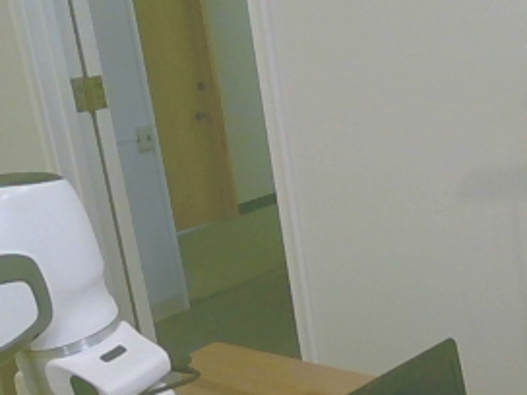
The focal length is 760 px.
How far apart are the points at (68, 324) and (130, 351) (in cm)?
5.2
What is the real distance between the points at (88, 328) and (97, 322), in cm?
0.9
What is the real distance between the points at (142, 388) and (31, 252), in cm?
13.1
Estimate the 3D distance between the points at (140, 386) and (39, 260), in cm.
12.1
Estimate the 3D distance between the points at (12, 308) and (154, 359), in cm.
11.6
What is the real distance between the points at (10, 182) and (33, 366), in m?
0.147
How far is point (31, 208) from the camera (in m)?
0.561
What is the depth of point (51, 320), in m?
0.564
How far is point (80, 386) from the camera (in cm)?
58.7
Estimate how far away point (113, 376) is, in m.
0.581
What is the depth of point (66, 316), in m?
0.589
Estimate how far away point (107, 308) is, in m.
0.617
